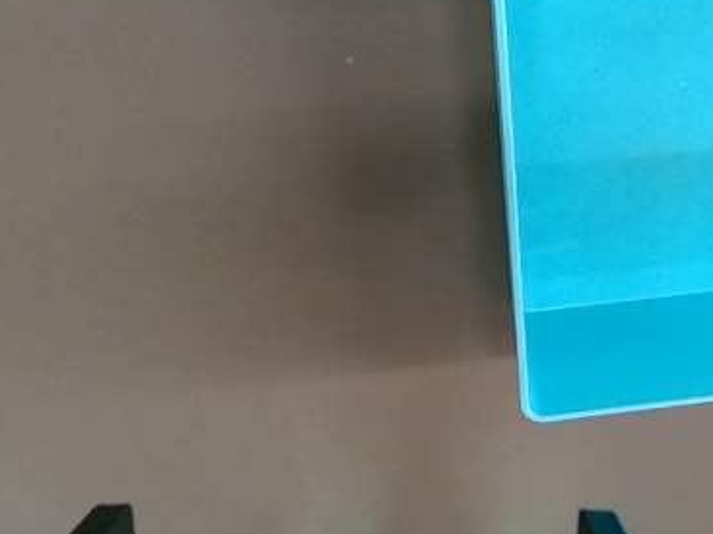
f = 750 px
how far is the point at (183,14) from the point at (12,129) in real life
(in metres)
0.131 meters

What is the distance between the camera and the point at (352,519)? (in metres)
0.633 meters

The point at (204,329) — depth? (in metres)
0.537 meters

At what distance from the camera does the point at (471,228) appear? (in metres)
0.488 meters

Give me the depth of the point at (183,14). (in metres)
0.427 meters

